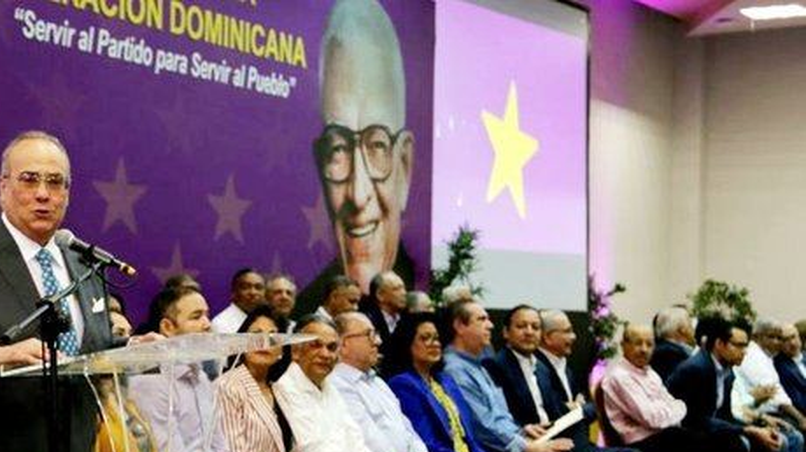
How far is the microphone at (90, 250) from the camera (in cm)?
310.7
